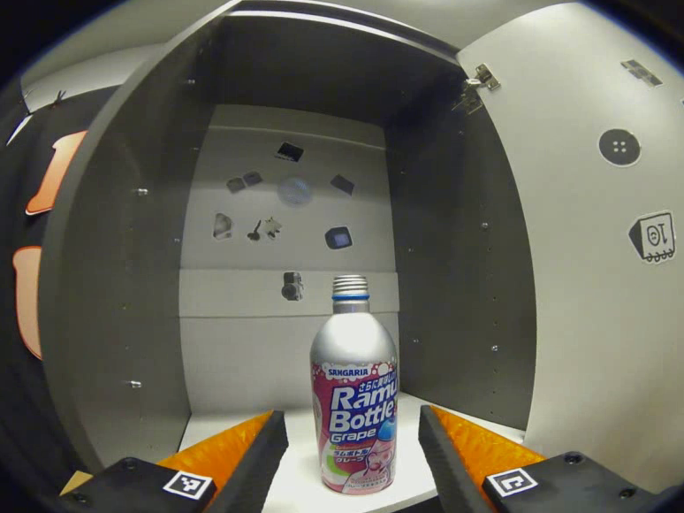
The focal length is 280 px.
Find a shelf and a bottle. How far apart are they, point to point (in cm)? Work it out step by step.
Shelf: at (303, 493), depth: about 16.8 cm
Bottle: at (354, 387), depth: about 17.6 cm
Offset across the image: about 12.2 cm
Depth offset = 17.6 - 16.8 = 0.8 cm
Straight-line distance = sqrt(offset across the image^2 + depth offset^2) = sqrt(12.2^2 + 0.8^2) = 12.2 cm
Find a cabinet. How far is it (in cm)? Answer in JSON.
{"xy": [140, 255], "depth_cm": 18.7}
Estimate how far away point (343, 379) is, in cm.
17.7
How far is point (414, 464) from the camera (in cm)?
21.2
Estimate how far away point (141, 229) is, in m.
0.185
